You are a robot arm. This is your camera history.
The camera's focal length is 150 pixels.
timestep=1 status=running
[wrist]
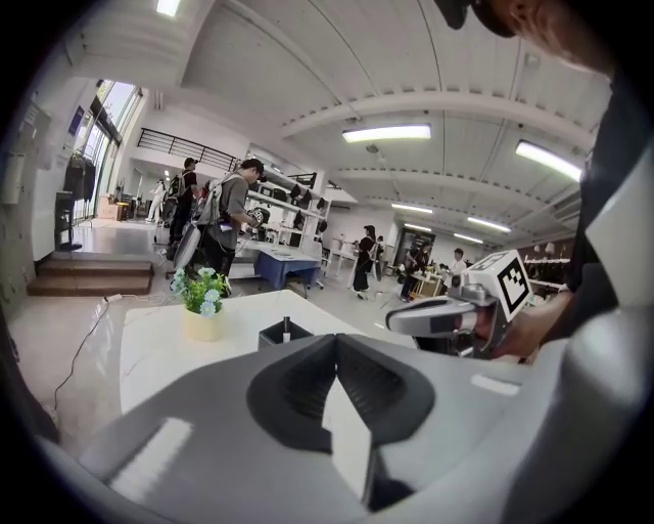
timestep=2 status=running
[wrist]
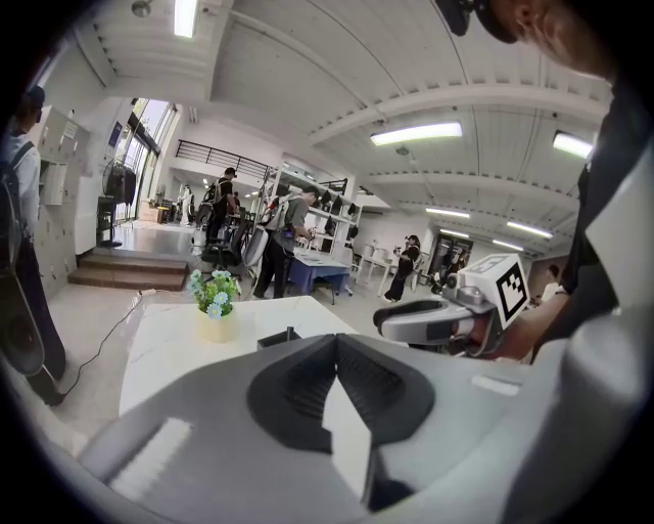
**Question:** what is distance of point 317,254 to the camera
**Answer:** ~277 centimetres.

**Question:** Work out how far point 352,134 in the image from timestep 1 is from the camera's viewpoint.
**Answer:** ~182 centimetres.

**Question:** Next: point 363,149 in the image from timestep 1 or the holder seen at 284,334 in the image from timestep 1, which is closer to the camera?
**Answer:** The holder seen at 284,334 in the image from timestep 1.

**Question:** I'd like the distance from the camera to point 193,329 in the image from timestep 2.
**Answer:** ~34 centimetres.

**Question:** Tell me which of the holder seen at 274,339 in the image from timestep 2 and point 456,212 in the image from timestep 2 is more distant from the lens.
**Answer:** Point 456,212 in the image from timestep 2.

